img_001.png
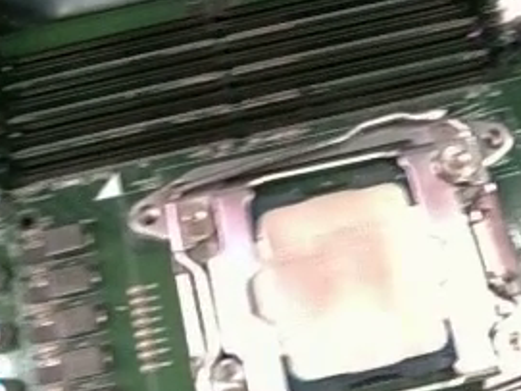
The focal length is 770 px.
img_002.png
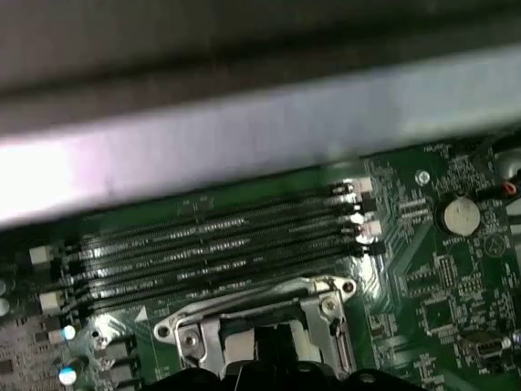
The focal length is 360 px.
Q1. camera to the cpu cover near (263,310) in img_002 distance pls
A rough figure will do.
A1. 0.17 metres

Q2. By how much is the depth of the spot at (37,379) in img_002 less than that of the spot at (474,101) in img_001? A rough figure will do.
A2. 0.04 metres

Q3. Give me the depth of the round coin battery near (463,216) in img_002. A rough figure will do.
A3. 0.19 metres

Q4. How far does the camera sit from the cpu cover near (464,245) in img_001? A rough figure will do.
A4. 0.19 metres

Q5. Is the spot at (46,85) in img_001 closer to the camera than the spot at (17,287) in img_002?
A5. Nope

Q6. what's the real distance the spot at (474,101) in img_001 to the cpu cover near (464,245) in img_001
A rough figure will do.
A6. 0.04 metres

